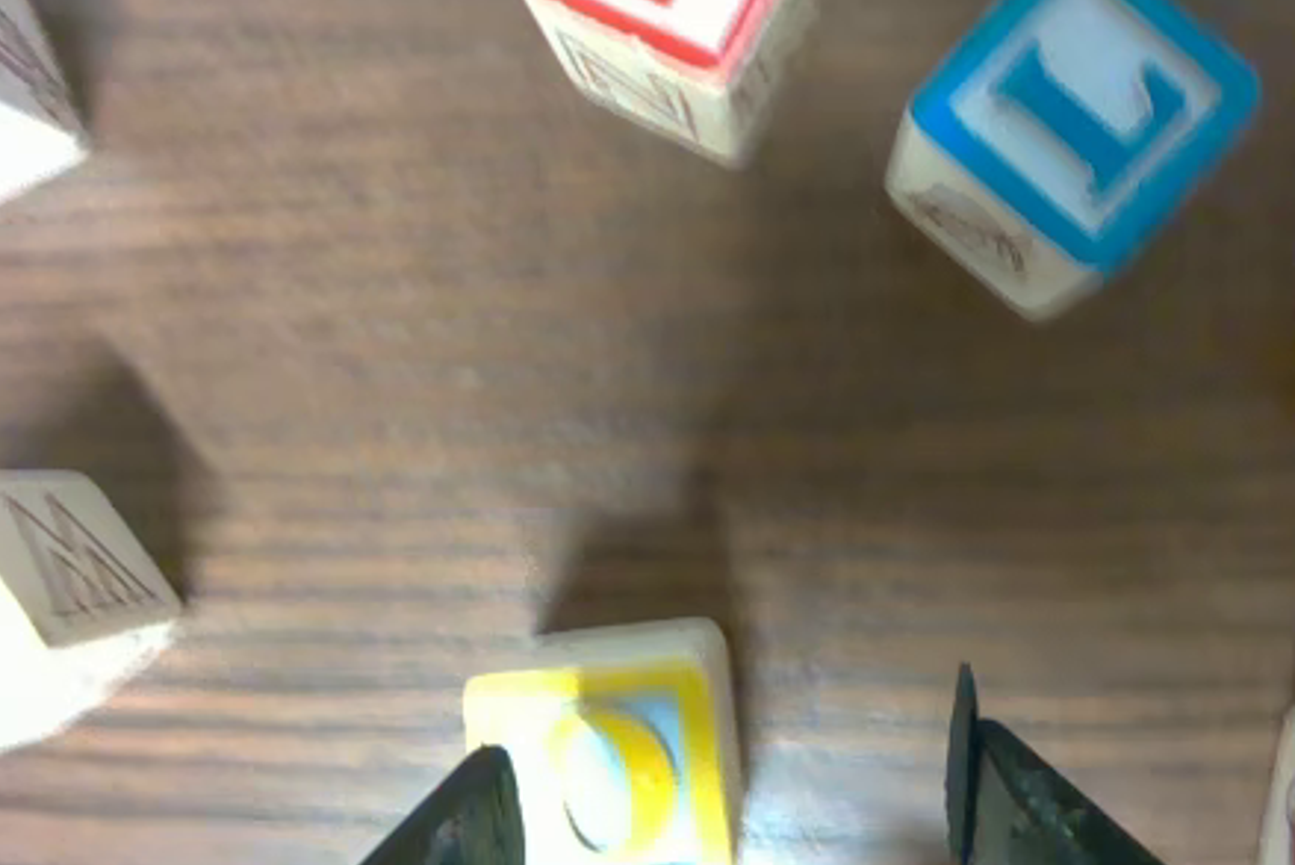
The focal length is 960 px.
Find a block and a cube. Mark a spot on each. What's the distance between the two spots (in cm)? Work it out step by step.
Block: at (1084, 107), depth ≈ 11.0 cm
Cube: at (676, 19), depth ≈ 11.4 cm
Difference in the image plane ≈ 4.9 cm
Depth difference = 11.4 - 11.0 = 0.4 cm
Distance = √(difference in the image plane² + depth difference²) = √(4.9² + 0.4²) = 4.9 cm
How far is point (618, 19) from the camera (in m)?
0.115
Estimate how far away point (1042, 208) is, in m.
0.110
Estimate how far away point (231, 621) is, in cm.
14.9
